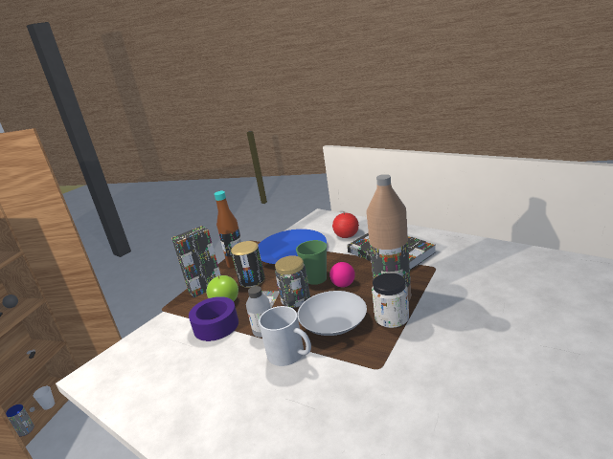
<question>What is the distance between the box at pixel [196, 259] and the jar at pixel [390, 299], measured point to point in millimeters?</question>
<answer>The distance is about 535 millimetres.</answer>
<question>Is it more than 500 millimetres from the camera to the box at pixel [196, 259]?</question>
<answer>Yes.</answer>
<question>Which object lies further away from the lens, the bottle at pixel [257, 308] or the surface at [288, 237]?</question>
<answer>The surface at [288, 237] is the more distant one.</answer>
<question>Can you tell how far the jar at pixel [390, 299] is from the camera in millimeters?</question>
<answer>Approximately 971 millimetres.</answer>
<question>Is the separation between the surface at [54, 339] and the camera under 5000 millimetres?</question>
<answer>Yes.</answer>
